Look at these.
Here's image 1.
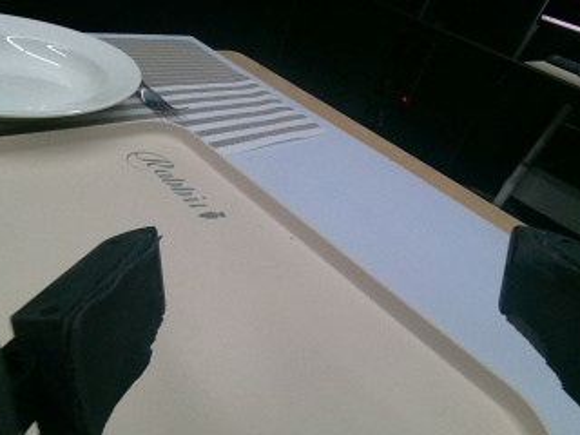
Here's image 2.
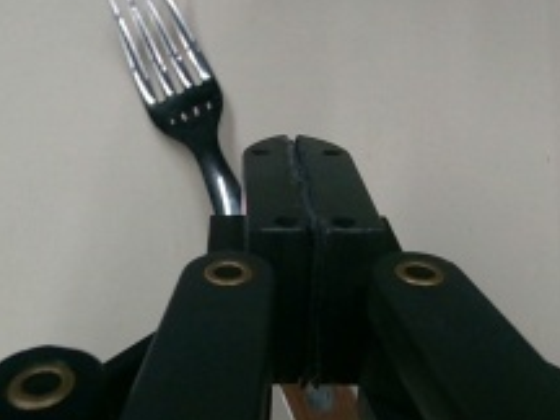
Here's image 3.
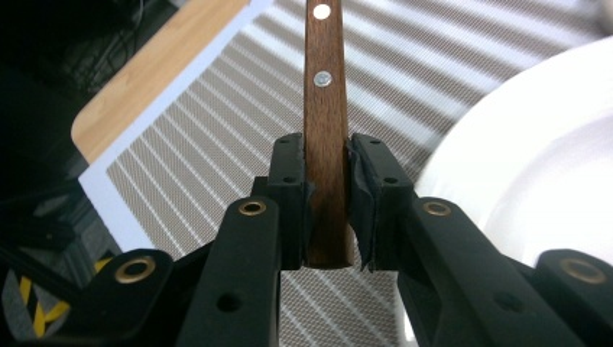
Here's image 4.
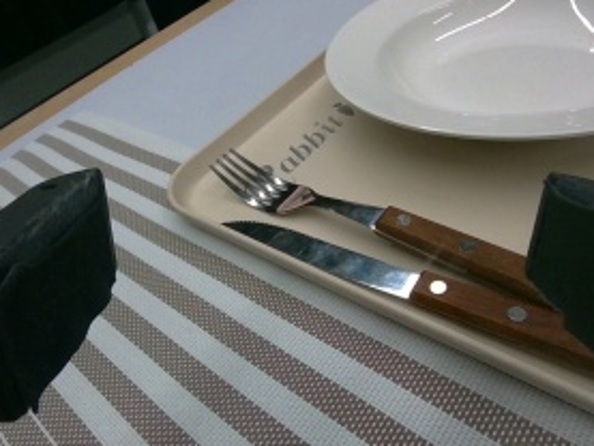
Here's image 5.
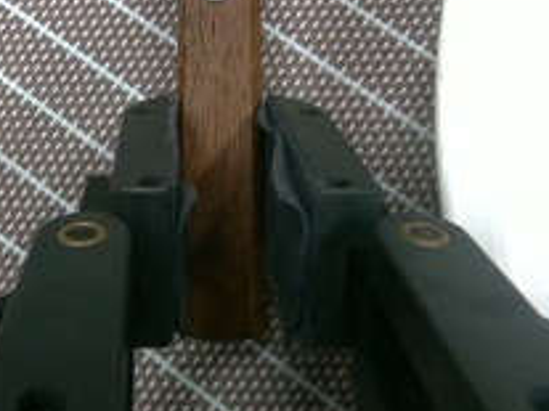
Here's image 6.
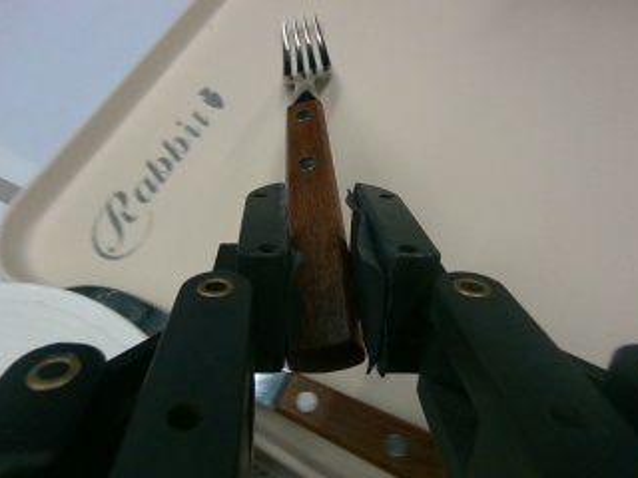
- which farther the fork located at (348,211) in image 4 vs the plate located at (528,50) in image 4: the plate
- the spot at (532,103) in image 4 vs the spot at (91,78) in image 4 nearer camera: the spot at (532,103) in image 4
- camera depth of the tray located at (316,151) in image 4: 10.7 inches
